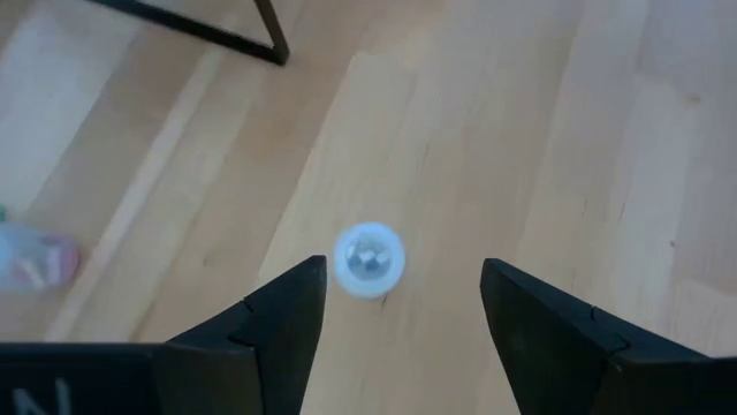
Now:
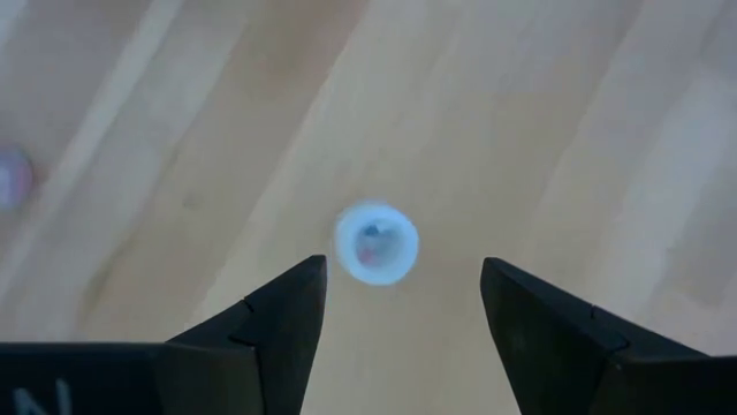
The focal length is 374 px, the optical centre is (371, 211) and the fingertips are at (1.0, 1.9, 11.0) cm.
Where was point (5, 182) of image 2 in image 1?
[56, 265]
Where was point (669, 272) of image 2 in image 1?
[677, 266]
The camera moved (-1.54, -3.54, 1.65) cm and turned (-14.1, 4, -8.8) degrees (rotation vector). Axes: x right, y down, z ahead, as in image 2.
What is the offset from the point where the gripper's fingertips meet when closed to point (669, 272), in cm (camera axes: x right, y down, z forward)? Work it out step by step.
Same point in image 1: (677, 266)
Lens distortion: small
Without the rotation = (677, 266) rotated by (14.1, -4, 8.8) degrees = (626, 214)
Shift in y = 214 - 272 = -58 px
Pixels from centre = 214 - 211 = 3 px
Depth = (focal length * move down - pixels from centre * move ahead) / shift = (374 * (-3.54) - 3 * 1.65) / (-58) = (-1323.96 - 4.95) / (-58) = -1328.91 / (-58) = 22.9 cm
Right of the camera ≈ 18.5 cm
Down from the camera ≈ 3.8 cm
Offset = (right, down, depth) - fingertips = (18.5, 3.8, 22.9) - (1.0, 1.9, 11.0) = (17.5, 1.9, 11.9) cm
Would the fingertips close on that exact spot? no
